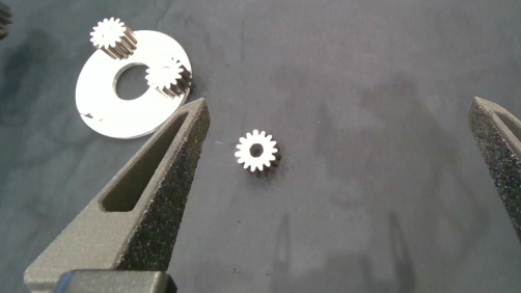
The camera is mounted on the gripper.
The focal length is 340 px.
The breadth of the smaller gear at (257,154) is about 38 mm.
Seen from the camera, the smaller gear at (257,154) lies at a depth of 351 mm.
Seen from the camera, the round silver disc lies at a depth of 381 mm.
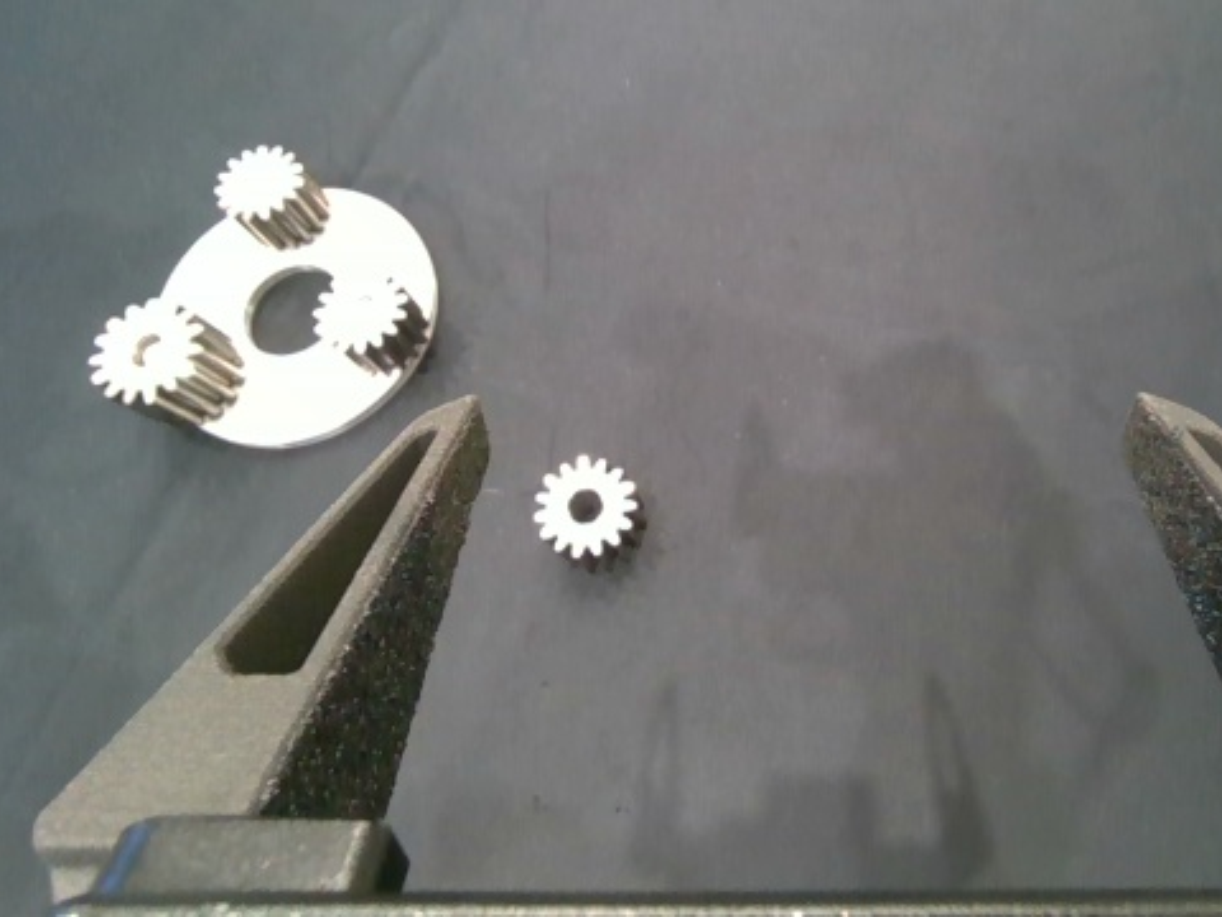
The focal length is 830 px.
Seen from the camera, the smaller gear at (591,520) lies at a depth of 350 mm.
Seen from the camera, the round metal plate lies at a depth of 379 mm.
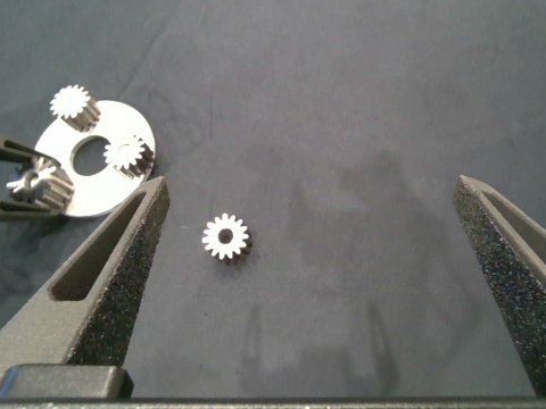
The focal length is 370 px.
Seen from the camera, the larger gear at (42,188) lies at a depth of 350 mm.
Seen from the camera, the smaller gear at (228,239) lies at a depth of 354 mm.
